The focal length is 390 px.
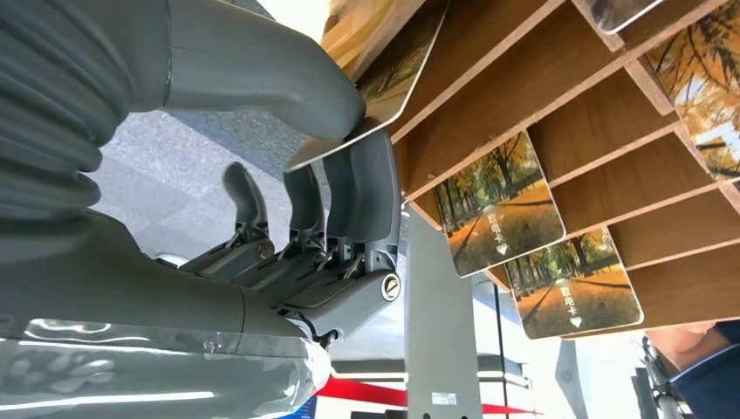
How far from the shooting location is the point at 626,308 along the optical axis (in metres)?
0.161

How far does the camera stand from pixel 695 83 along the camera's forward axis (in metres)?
0.114

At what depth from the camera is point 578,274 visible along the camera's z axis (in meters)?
0.179

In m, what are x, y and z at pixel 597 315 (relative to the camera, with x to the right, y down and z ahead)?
(0.100, 0.047, 0.171)

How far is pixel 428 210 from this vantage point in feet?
0.636

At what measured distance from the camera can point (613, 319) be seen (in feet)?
0.541

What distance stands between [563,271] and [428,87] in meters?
0.109

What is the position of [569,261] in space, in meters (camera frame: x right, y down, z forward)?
(0.094, 0.025, 0.183)

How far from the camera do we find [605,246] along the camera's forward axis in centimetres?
17.0

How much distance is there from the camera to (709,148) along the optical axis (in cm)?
11.0

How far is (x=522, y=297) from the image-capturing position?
0.202 m

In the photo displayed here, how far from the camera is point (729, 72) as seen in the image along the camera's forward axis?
10.8cm

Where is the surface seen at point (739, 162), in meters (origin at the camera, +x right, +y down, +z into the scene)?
(0.100, -0.012, 0.105)
